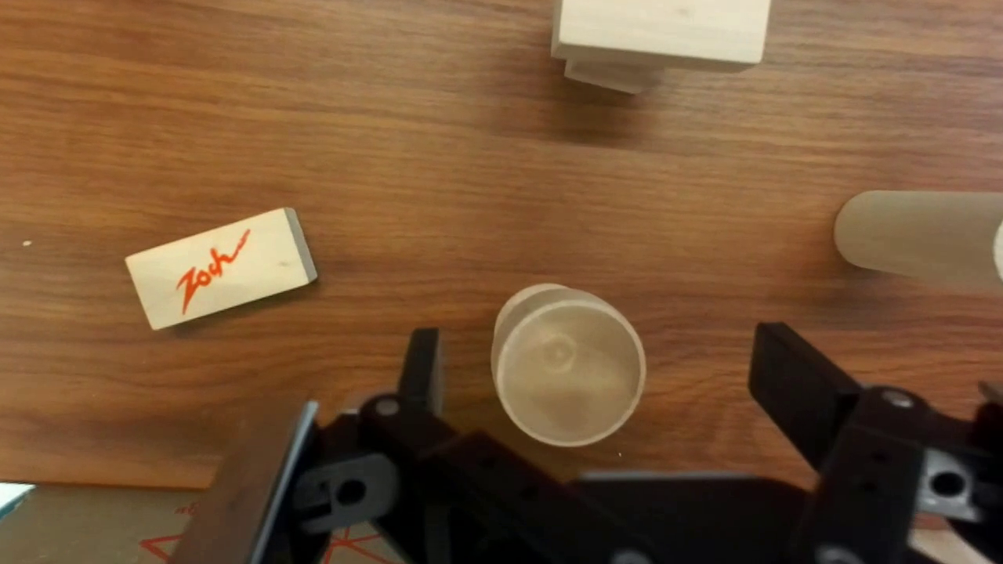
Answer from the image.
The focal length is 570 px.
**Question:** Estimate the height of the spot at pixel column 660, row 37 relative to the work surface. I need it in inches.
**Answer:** About 2.4 inches.

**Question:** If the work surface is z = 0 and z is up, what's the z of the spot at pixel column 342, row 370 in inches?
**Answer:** About 0.0 inches.

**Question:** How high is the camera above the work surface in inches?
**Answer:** About 9.1 inches.

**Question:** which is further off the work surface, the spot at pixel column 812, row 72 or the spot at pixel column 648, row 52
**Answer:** The spot at pixel column 648, row 52.

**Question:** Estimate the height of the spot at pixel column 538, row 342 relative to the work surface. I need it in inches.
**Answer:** About 2.7 inches.

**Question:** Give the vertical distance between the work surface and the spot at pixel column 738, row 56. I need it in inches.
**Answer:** About 2.4 inches.

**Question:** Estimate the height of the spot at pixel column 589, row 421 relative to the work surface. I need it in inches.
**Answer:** About 2.8 inches.

